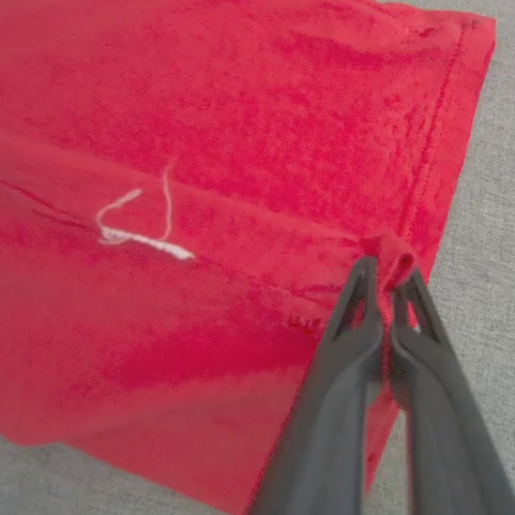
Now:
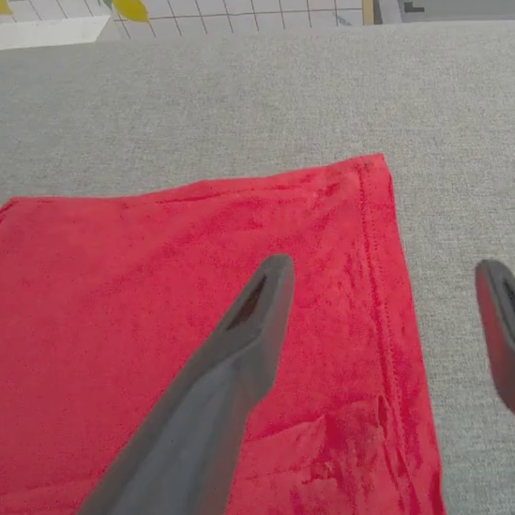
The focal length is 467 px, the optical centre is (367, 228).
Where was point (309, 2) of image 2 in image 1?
out of view
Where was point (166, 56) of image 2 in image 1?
out of view
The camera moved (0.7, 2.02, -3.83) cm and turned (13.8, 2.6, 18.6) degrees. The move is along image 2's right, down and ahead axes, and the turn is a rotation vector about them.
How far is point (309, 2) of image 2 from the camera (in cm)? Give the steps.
In image 1: out of view, so can't triangulate
Estimated depth ~ 81.0 cm
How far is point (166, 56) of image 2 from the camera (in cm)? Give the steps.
In image 1: out of view, so can't triangulate
Estimated depth ~ 35.1 cm
